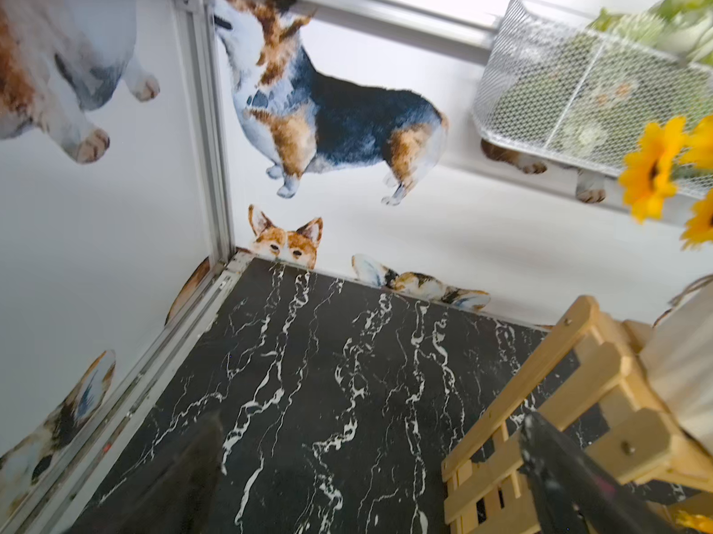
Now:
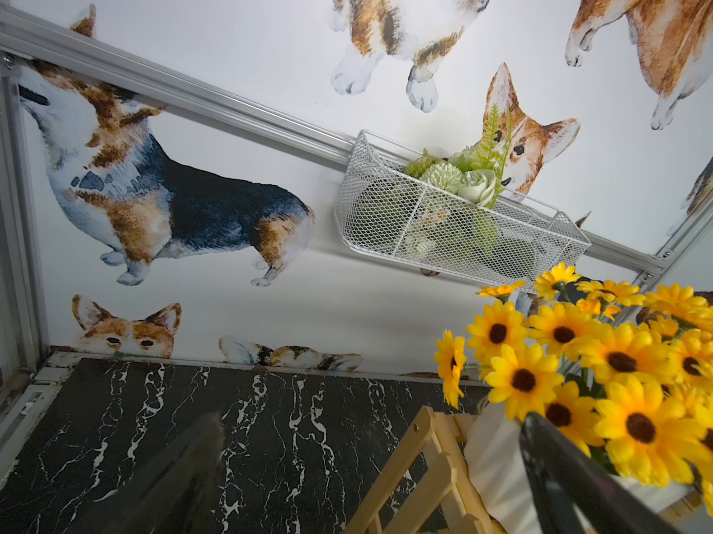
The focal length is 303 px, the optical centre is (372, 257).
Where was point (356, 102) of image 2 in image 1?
out of view
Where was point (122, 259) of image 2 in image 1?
[280, 173]
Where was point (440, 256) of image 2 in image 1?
[611, 154]
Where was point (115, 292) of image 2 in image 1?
[275, 204]
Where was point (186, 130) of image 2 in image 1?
[331, 37]
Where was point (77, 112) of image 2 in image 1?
[250, 33]
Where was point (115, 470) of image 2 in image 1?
[274, 338]
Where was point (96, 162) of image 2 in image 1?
[263, 80]
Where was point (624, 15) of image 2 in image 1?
out of view
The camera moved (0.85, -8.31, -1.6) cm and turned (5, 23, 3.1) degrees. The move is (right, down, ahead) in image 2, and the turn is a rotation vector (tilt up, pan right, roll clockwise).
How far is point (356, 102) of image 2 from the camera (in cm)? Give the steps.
Same point in image 1: out of view, so can't triangulate
Estimated depth: about 42.3 cm
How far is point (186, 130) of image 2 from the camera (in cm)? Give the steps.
Same point in image 1: (331, 37)
Lens distortion: small, but non-square pixels can throw off triangulation
Estimated depth: about 38.7 cm
